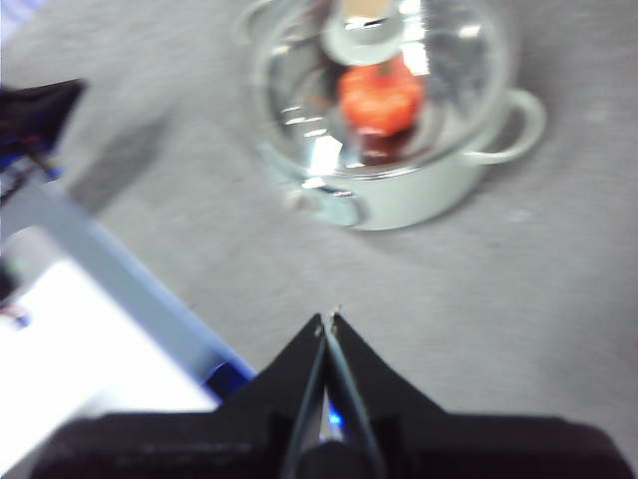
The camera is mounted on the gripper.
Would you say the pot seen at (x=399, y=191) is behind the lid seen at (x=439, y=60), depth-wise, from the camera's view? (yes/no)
No
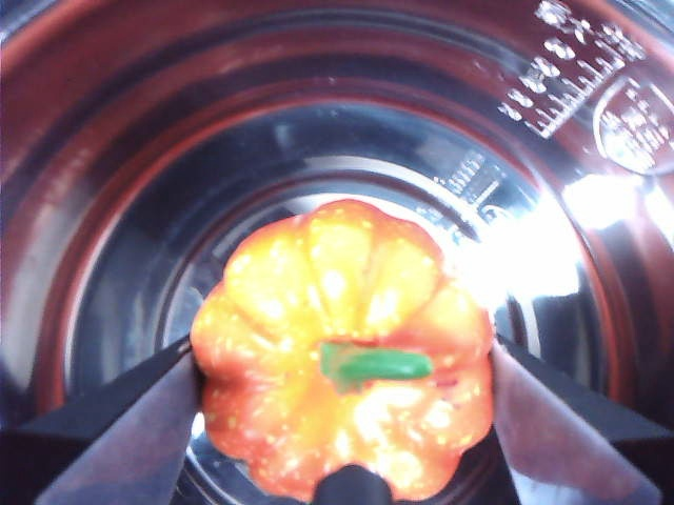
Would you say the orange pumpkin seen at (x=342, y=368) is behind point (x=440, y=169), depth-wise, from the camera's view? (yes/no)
No
